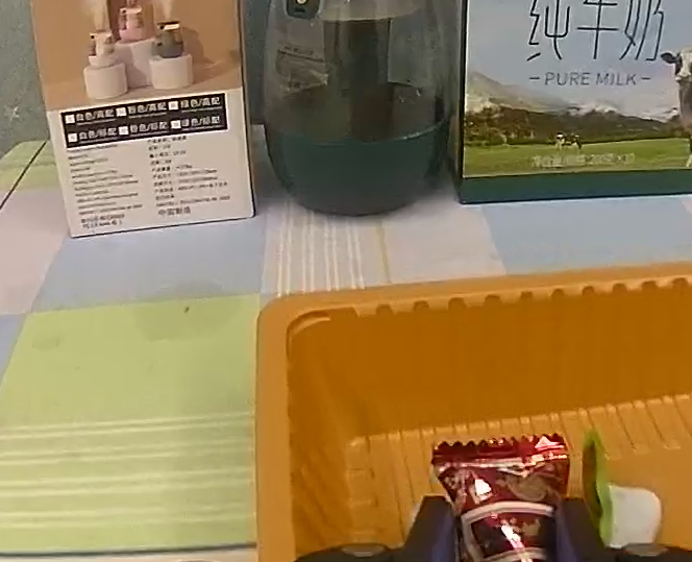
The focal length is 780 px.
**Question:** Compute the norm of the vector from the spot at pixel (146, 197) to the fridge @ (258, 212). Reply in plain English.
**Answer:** I can't see the fridge here.

**Question:** Give me the depth of the spot at pixel (524, 186). Reply in plain English.
**Answer:** The camera sees the spot at pixel (524, 186) at a depth of 53.0 cm.

**Question:** what depth is the white box @ (155, 168) at
Reply in plain English.
**Answer:** Looking through the camera, the white box @ (155, 168) is about 51.0 cm away.

